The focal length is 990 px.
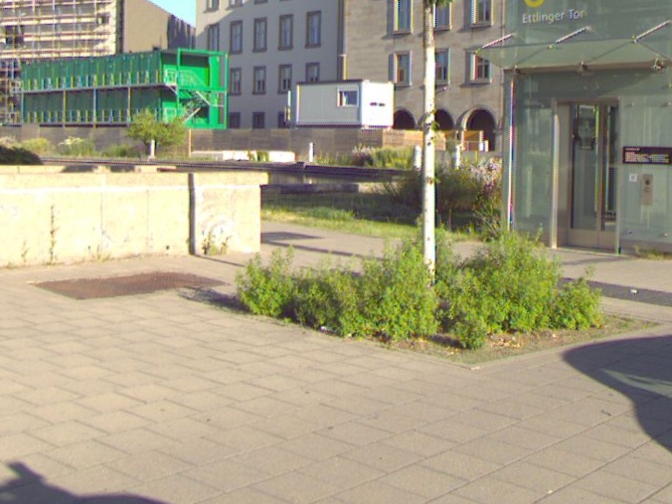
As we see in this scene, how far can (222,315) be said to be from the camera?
772 cm

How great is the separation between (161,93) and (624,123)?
2517 inches

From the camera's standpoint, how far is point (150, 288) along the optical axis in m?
8.69

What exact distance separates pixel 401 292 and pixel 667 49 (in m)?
7.85

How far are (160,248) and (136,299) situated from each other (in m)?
2.90

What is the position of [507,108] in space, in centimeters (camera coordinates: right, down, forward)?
(262, -213, 1537)

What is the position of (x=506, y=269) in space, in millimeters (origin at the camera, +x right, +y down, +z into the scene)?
(1312, 119, 7891)

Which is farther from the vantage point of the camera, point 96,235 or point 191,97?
point 191,97

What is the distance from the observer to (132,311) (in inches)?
300

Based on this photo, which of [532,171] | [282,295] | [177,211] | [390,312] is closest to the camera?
[390,312]

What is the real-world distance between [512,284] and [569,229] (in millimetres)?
7754

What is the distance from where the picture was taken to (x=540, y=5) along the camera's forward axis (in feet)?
49.0

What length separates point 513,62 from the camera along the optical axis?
15.2m

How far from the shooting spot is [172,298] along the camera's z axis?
27.4 feet

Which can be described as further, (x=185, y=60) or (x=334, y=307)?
(x=185, y=60)

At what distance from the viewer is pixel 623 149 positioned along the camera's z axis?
14160 mm

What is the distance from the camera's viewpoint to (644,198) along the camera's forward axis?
1410 centimetres

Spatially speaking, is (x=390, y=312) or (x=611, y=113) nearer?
(x=390, y=312)

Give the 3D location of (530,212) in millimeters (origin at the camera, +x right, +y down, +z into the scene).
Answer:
(2933, -604, 15345)

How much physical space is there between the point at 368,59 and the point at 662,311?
68972mm

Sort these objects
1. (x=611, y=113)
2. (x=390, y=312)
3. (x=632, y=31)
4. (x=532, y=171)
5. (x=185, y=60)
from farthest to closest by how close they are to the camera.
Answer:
(x=185, y=60), (x=611, y=113), (x=532, y=171), (x=632, y=31), (x=390, y=312)

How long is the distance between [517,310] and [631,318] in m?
1.51

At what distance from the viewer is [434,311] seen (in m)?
7.43
